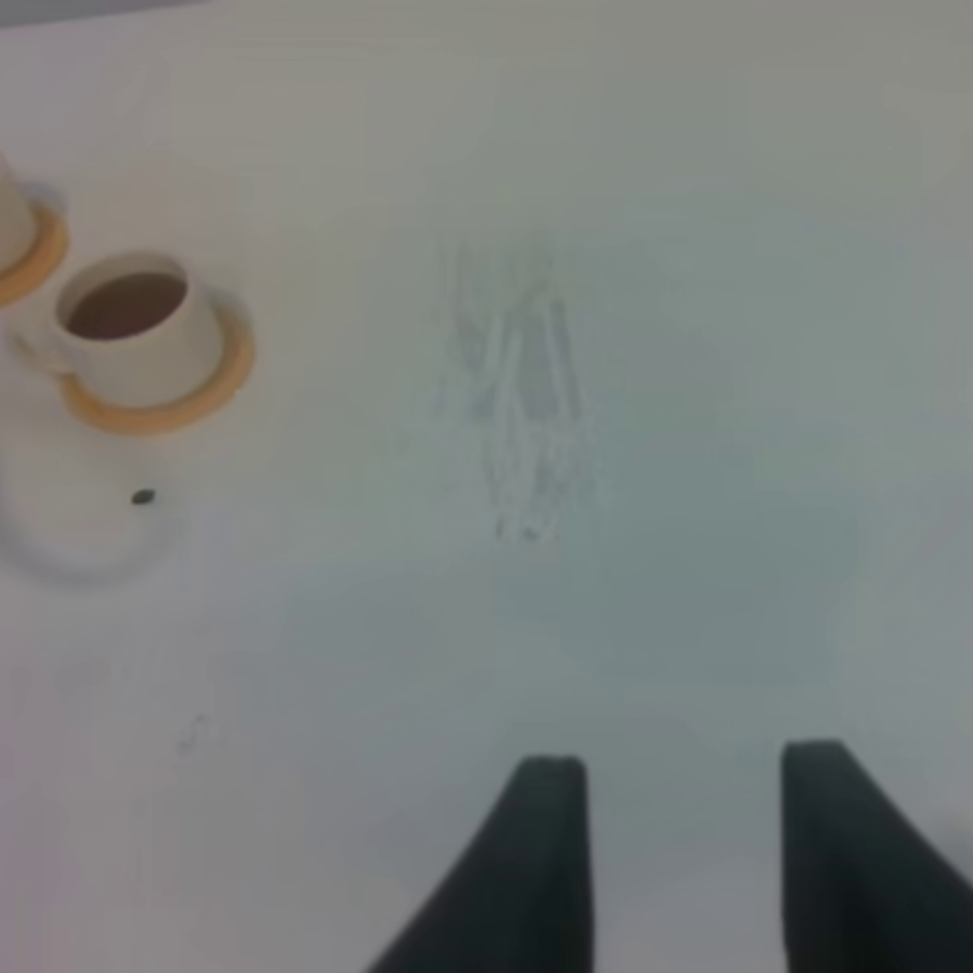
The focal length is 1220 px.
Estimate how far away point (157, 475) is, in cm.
46.0
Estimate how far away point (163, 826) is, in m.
0.102
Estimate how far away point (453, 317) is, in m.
0.509
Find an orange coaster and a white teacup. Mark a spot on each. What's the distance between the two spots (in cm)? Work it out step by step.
Orange coaster: pixel (118, 420), depth ≈ 47.0 cm
White teacup: pixel (134, 333), depth ≈ 47.9 cm
Gap across the image ≈ 3.5 cm
Depth gap = 47.9 - 47.0 = 0.9 cm
Total distance = √(gap across the image² + depth gap²) = √(3.5² + 0.9²) = 3.6 cm
